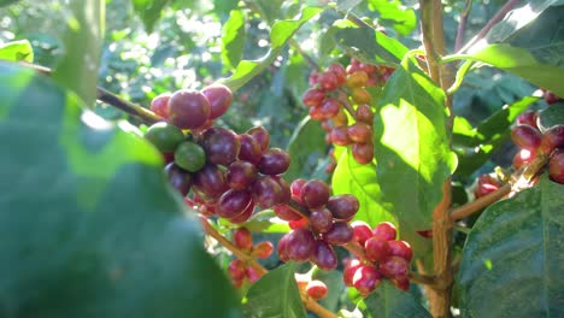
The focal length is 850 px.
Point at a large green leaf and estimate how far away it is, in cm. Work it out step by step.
Position in the image: (412, 146)
Edge pixels: (410, 59), (412, 240)
Size in the image = sqrt((412 - 410)^2 + (240 - 59)^2) = 181 px
Real size ≈ 8.1 cm
Depth = focal length * real size / size in the image = 850 * 8.1 / 181 = 38.0 cm
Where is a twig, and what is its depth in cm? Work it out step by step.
Position in the image: (110, 99)
Edge pixels: (22, 62), (162, 121)
Size in the image = sqrt((162 - 22)^2 + (121 - 62)^2) = 152 px
Real size ≈ 5.5 cm
Depth = focal length * real size / size in the image = 850 * 5.5 / 152 = 30.8 cm
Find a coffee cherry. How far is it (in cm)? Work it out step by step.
Position in the image: (188, 109)
Edge pixels: (169, 106), (209, 111)
Size in the image = sqrt((209 - 169)^2 + (111 - 106)^2) = 40 px
Real size ≈ 1.5 cm
Depth = focal length * real size / size in the image = 850 * 1.5 / 40 = 31.9 cm
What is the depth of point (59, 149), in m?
0.209
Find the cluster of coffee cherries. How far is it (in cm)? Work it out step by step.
Position in the image: (217, 155)
Edge pixels: (154, 99), (271, 206)
Size in the image = sqrt((271 - 154)^2 + (206 - 99)^2) = 159 px
Real size ≈ 6.0 cm
Depth = focal length * real size / size in the image = 850 * 6.0 / 159 = 32.1 cm
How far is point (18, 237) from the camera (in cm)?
20.0
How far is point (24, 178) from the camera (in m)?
0.204
